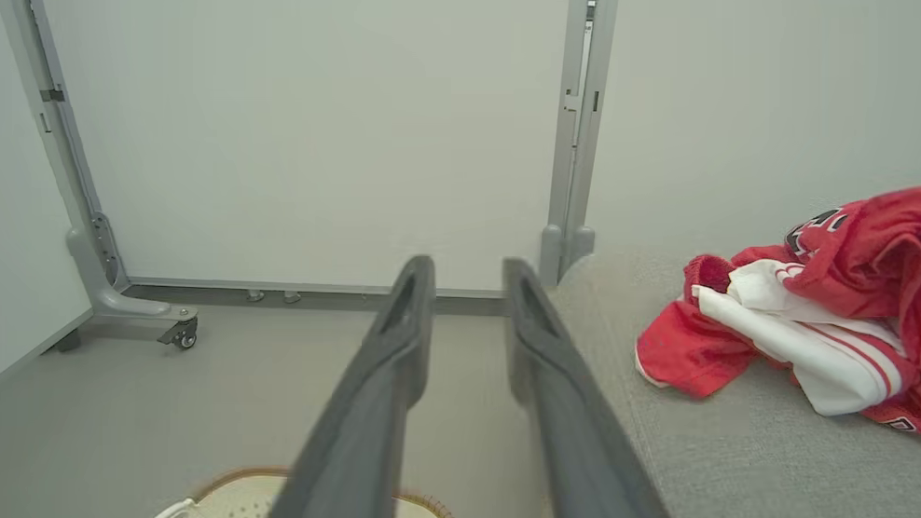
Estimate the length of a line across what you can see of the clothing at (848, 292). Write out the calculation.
Physical span ≈ 14.4 cm
Edge pixels: (828, 412), (864, 201)
Span in pixels = √((864 − 828)² + (412 − 201)²) = 214 px
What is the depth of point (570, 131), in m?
0.85
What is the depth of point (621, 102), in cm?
81.6
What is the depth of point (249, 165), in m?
0.91
